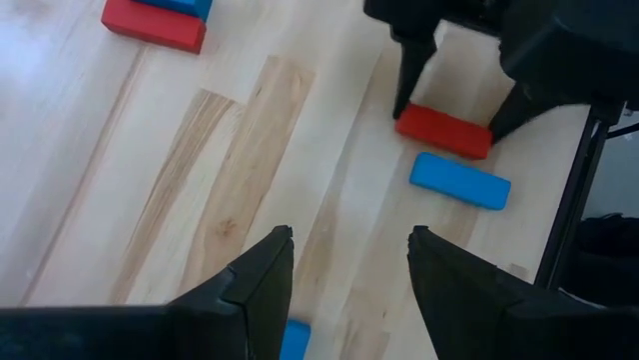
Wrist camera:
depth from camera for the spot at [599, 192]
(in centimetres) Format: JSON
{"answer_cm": 104.1}
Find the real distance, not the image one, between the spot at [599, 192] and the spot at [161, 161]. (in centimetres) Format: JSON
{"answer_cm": 129.5}
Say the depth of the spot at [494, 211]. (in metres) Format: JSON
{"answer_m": 0.267}
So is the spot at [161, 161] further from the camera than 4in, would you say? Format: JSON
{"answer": true}
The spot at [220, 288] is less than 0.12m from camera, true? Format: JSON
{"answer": true}
